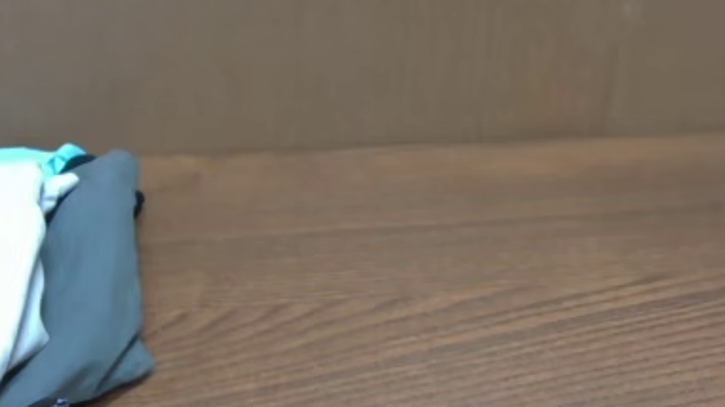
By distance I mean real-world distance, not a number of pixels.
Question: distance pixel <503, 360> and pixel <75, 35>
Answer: Approximately 0.453 metres.

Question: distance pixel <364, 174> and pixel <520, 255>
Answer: Approximately 0.181 metres.

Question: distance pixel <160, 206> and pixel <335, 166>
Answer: Approximately 0.166 metres.

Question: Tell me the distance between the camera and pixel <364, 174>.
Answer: Approximately 0.581 metres.

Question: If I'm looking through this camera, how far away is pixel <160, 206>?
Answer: Approximately 0.523 metres.

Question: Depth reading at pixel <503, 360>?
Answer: Approximately 0.360 metres.

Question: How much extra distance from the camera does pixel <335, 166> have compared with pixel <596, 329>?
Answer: Approximately 0.213 metres.

